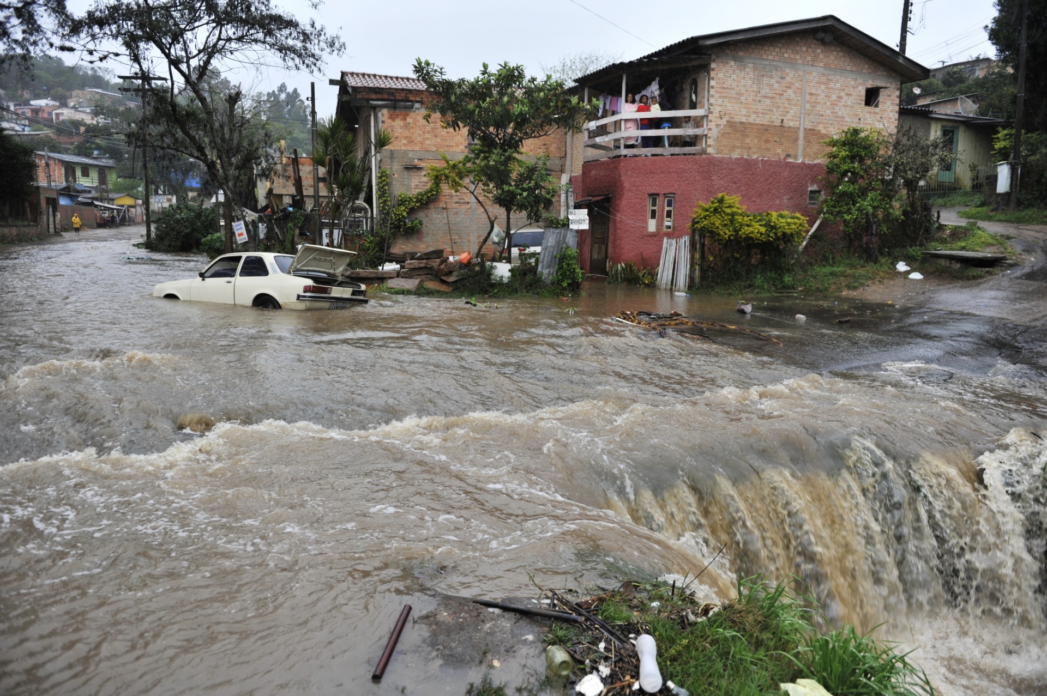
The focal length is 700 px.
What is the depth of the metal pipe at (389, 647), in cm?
311.2
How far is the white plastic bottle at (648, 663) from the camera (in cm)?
300.8
